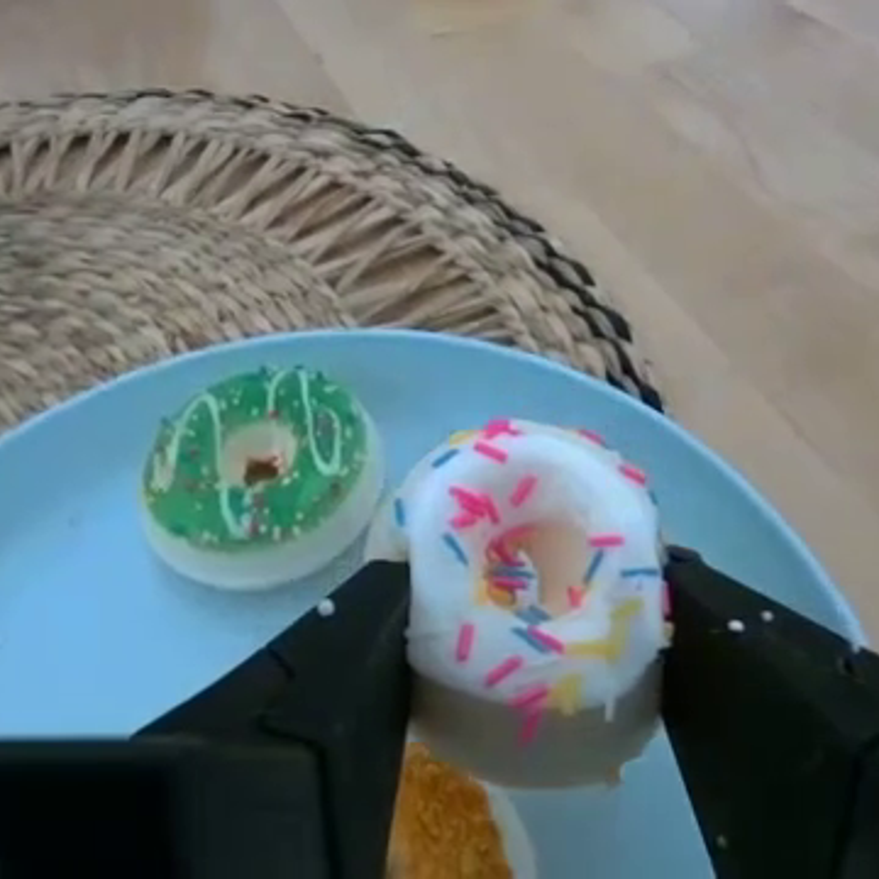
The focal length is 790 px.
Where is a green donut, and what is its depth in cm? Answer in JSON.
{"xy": [257, 460], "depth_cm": 15.5}
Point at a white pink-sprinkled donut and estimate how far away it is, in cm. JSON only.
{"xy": [516, 521], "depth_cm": 9.9}
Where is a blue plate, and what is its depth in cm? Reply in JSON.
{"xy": [1, 623], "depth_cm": 15.2}
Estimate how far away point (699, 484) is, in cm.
14.4
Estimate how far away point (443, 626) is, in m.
0.089
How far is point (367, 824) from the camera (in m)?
0.075
